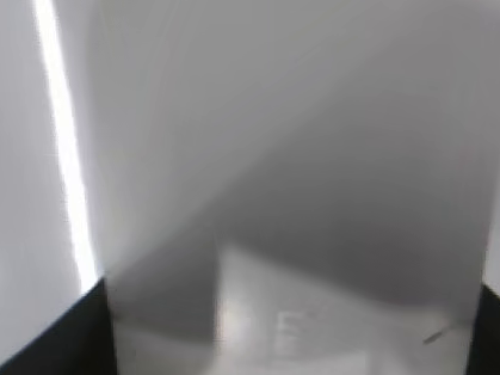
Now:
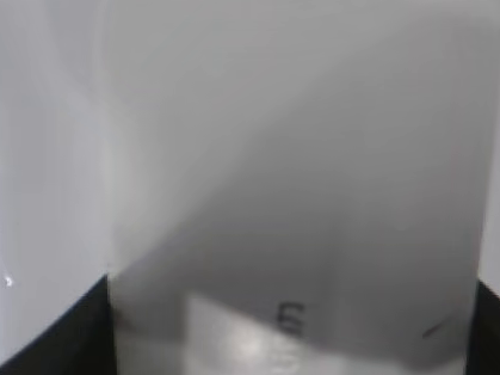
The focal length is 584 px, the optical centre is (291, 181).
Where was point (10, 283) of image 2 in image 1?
out of view
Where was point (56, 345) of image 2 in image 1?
on the gripper
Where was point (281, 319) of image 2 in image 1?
moved
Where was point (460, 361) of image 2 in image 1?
moved
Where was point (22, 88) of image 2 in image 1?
out of view
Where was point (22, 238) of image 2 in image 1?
out of view
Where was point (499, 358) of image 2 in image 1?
on the gripper
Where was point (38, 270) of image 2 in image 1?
out of view
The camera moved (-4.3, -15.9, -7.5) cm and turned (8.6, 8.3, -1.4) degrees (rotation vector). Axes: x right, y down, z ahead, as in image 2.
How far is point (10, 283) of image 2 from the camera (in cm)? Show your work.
In image 1: out of view, so can't triangulate
Estimated depth ≈ 24.0 cm
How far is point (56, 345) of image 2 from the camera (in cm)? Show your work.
In image 1: it moves with the camera, so can't triangulate
Estimated depth ≈ 8.7 cm
